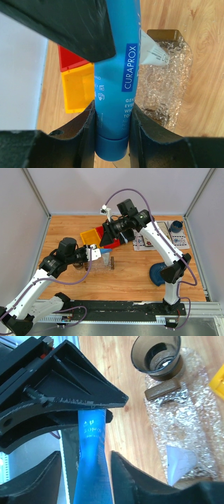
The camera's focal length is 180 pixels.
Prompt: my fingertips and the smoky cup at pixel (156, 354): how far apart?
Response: about 31.2 cm

